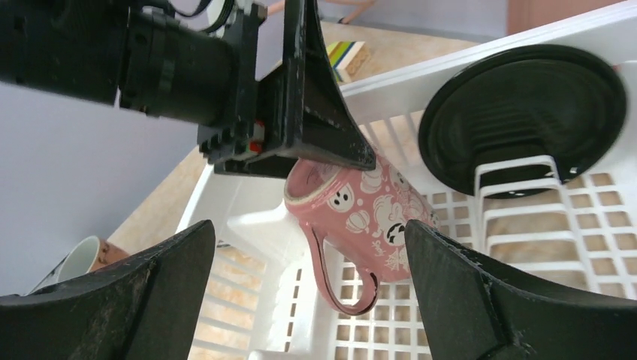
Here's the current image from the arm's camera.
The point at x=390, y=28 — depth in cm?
Approx. 59.8 centimetres.
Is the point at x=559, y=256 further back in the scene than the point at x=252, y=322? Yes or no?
No.
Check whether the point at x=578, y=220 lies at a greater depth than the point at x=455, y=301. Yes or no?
Yes.
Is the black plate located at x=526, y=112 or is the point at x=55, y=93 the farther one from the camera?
The black plate located at x=526, y=112.
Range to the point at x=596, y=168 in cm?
Approx. 28.7 centimetres.
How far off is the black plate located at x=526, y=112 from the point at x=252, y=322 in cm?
Approx. 33.4 centimetres.
